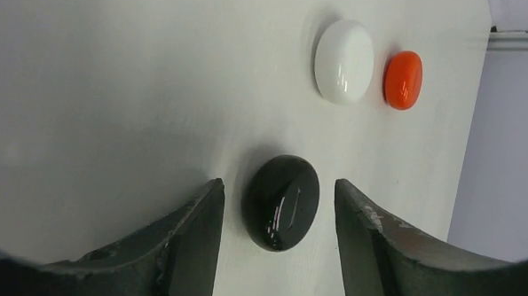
end effector advance needed to reach the white disc @ (343,61) ... 7.3 centimeters
fingers to the red disc @ (403,80) forward along the tool axis ... 13.0 centimeters
camera range to the glossy black disc @ (280,206) ... 16.0 centimeters
